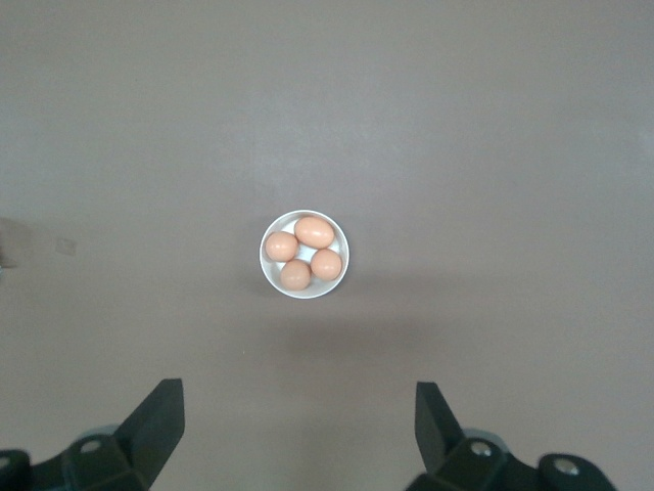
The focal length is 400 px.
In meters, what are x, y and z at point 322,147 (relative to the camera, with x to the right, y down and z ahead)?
(-0.010, -0.140, 0.558)

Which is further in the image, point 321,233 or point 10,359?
point 10,359

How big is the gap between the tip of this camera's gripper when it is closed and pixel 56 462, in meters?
0.086

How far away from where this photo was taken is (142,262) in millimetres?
579

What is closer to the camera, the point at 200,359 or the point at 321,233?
the point at 321,233

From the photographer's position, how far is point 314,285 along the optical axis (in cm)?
54.7

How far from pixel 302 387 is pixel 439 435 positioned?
0.516 m

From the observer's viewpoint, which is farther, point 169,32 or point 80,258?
point 80,258

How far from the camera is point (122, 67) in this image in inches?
21.52

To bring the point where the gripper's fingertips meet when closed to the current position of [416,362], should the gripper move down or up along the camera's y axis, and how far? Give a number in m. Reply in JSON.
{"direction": "down", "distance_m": 0.114}

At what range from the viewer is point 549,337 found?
589 mm

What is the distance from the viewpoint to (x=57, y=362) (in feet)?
1.964

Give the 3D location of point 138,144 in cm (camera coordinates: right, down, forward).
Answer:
(-27.2, -14.6, 55.9)

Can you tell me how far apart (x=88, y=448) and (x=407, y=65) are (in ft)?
1.841

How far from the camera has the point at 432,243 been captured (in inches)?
22.57

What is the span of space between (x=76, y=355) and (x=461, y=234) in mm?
606

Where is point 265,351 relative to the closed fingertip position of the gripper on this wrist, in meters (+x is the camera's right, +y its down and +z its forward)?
(-0.086, 0.097, 0.430)

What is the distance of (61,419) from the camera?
2.001ft

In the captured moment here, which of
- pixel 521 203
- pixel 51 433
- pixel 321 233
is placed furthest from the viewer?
pixel 51 433

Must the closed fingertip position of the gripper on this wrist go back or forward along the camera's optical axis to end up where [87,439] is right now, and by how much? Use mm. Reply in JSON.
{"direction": "back", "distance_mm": 57}

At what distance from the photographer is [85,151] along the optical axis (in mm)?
561

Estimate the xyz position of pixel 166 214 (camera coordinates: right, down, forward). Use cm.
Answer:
(-23.7, -4.7, 57.1)

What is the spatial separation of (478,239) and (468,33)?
0.286 metres

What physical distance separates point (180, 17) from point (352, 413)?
0.622 meters

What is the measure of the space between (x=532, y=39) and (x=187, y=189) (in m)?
0.525

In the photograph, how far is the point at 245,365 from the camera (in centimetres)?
59.7

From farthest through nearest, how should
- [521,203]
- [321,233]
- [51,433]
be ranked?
1. [51,433]
2. [521,203]
3. [321,233]
